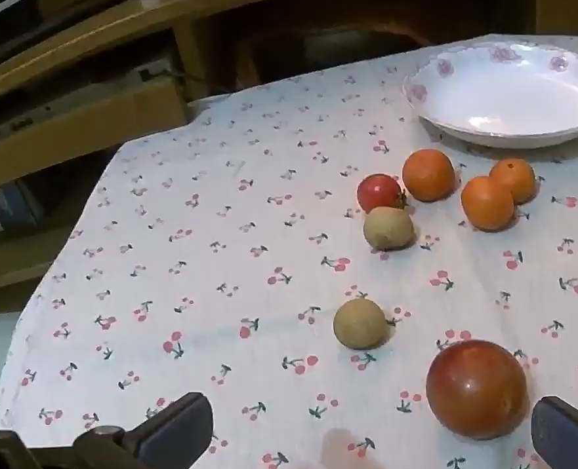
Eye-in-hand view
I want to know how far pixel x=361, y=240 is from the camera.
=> 30.2 centimeters.
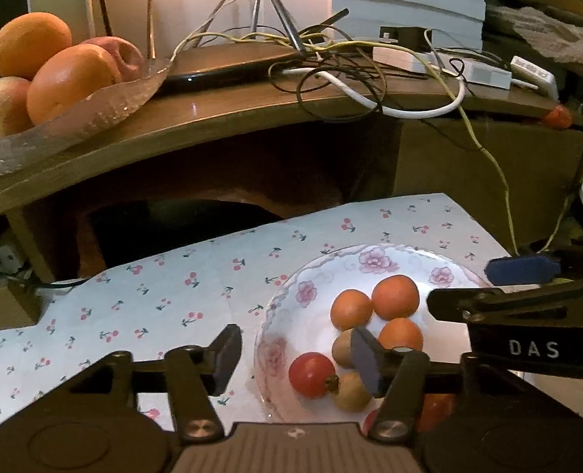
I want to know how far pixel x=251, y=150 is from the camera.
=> 37.4 centimeters.
